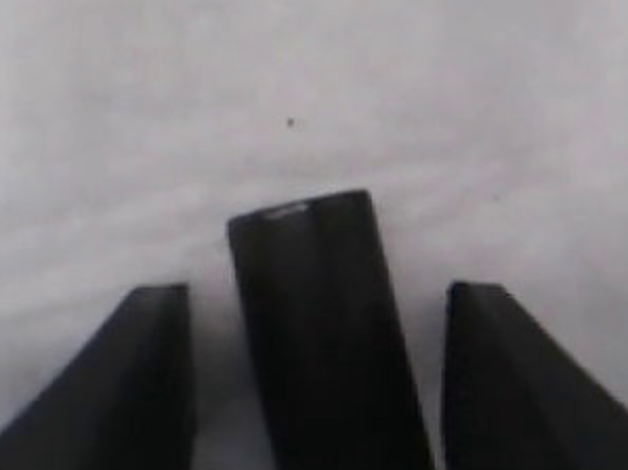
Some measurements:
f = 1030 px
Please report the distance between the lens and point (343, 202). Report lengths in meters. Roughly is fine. 0.11
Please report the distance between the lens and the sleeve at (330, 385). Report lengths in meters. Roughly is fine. 0.11
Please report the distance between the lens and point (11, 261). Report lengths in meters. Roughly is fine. 0.12
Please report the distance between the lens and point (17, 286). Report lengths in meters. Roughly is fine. 0.12
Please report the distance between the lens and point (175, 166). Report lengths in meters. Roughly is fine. 0.12
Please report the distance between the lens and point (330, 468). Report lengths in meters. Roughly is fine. 0.11
